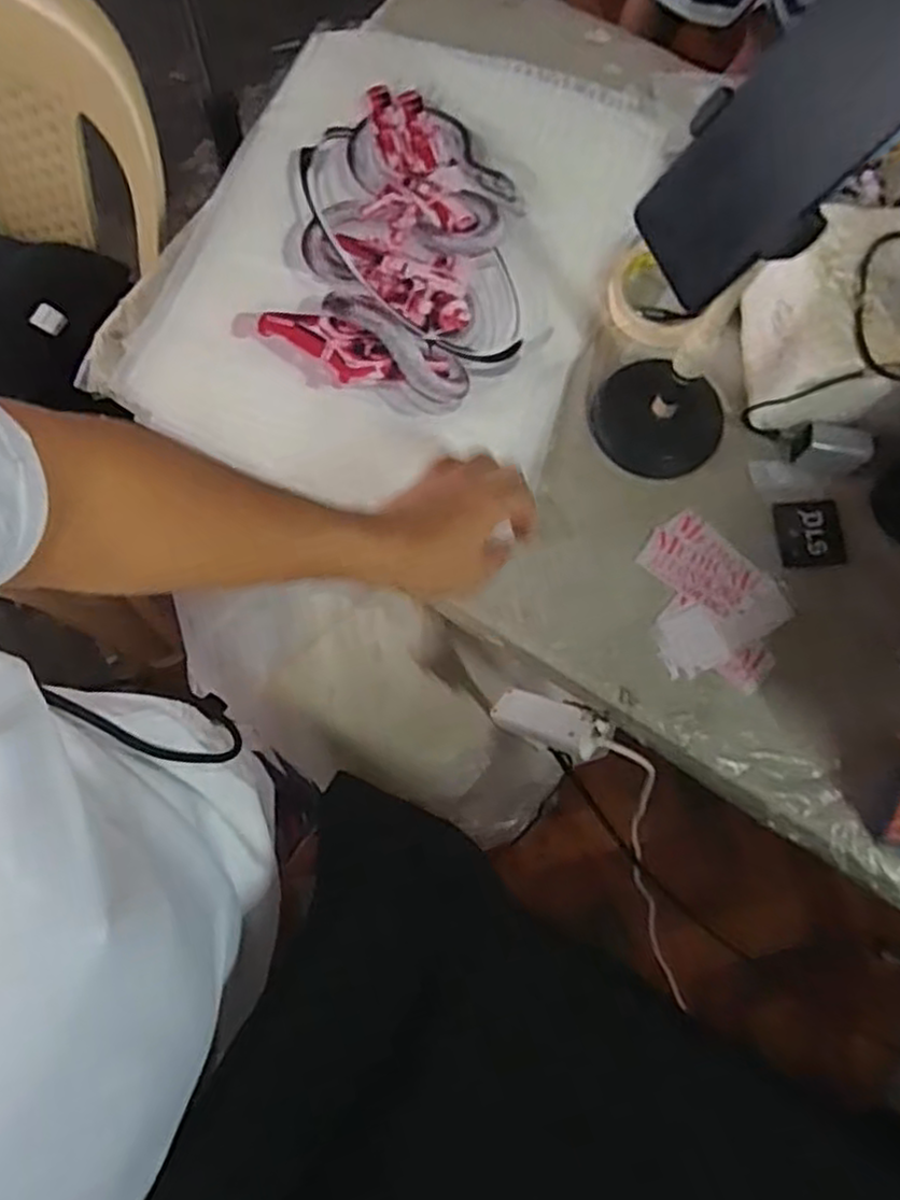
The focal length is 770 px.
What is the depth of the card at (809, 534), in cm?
63.4
